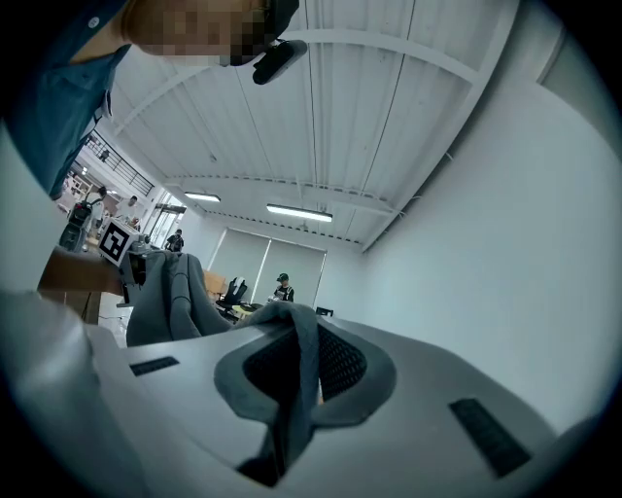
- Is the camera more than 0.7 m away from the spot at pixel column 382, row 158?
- Yes
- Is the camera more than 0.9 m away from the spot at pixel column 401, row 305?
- Yes
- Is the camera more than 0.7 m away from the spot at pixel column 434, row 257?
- Yes
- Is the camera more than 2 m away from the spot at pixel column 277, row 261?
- Yes
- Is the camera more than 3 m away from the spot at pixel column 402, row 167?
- No
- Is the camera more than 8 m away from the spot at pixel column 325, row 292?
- No
